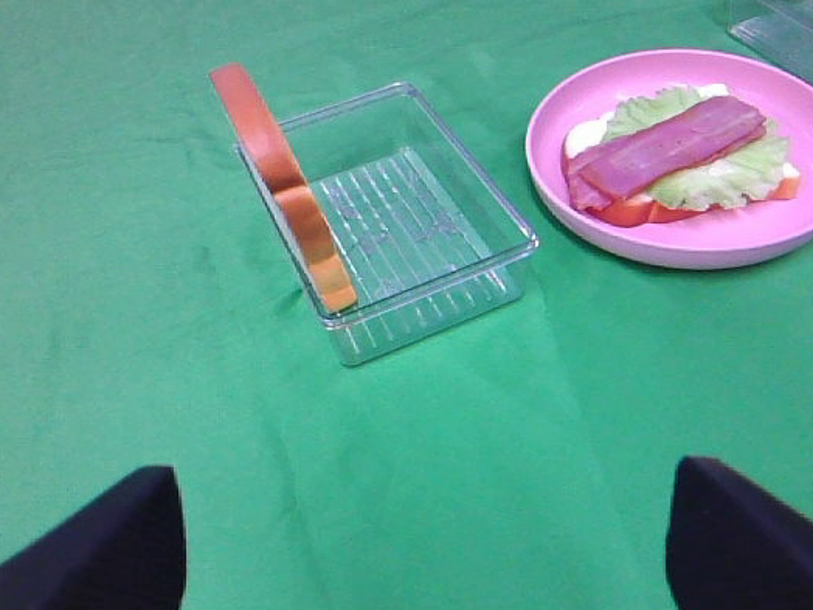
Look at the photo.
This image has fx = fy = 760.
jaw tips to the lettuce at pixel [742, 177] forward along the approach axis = 38 centimeters
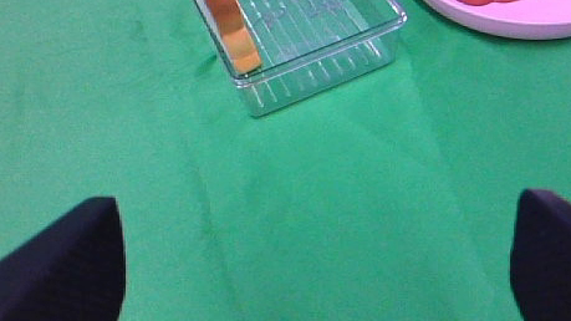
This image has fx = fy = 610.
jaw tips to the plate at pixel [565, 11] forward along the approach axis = 37 centimeters
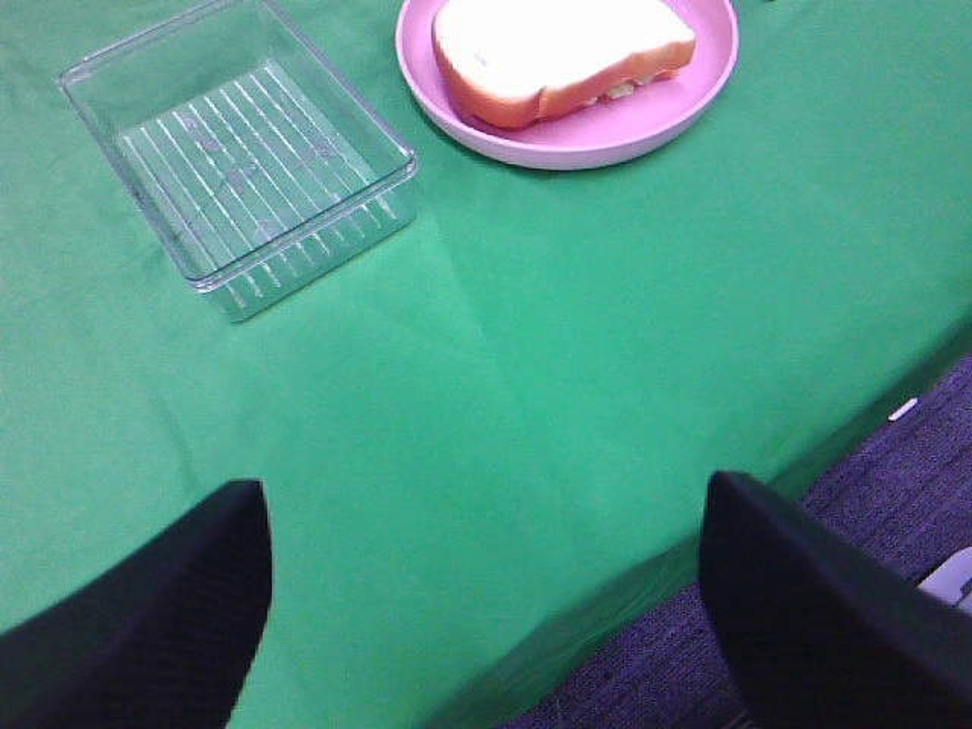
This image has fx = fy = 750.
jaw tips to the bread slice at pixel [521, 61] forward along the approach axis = 38 centimeters
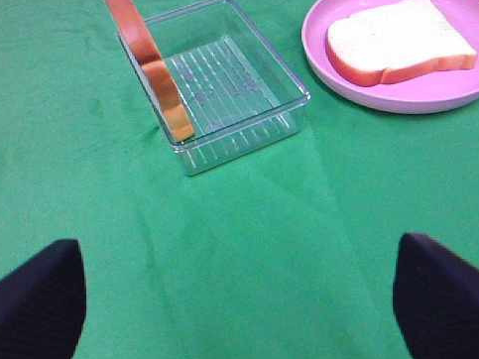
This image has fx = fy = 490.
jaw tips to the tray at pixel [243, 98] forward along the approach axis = 39 centimeters
